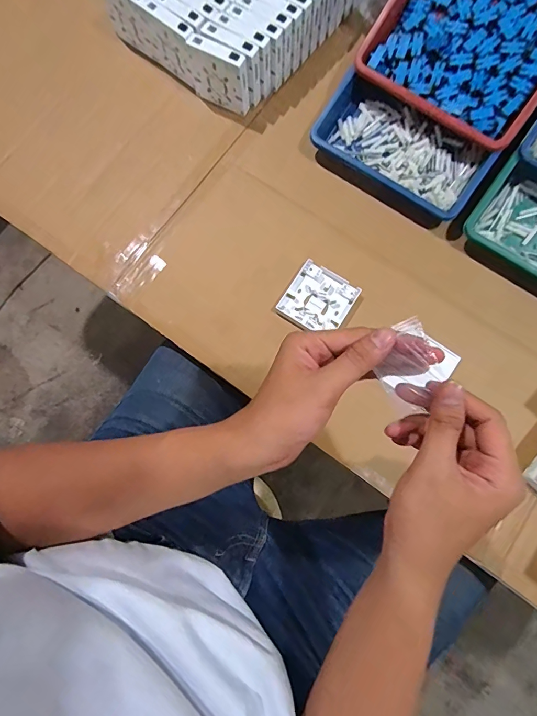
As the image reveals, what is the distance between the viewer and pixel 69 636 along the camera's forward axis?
22.6cm

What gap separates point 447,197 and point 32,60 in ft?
2.39

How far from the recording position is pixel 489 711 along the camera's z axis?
1095mm

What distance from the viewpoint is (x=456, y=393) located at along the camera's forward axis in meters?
0.28

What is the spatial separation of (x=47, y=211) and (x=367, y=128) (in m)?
0.49

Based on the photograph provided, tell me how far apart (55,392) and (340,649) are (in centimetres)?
122.3

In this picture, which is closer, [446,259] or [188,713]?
[188,713]

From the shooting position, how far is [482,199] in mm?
537

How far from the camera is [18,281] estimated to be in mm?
1368

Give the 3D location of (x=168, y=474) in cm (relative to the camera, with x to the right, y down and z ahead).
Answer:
(-7.8, 9.1, 31.0)

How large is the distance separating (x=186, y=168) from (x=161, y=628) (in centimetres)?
57.8

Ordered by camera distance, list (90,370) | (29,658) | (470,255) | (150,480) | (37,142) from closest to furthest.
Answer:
(29,658), (150,480), (470,255), (37,142), (90,370)

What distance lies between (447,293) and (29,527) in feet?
1.82

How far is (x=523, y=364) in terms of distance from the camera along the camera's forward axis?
1.747ft

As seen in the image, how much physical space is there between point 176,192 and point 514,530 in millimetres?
638

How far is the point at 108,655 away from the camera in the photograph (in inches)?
9.25

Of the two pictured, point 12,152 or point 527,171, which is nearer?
point 527,171

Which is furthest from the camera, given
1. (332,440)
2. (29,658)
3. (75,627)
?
(332,440)

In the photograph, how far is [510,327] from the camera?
21.44 inches

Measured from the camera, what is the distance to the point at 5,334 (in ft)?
4.28

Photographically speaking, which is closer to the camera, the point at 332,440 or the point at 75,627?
the point at 75,627

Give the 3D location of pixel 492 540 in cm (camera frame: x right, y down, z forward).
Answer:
(27.5, 22.4, 48.8)

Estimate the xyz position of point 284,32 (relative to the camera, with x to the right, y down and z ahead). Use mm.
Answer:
(22, -451, 551)
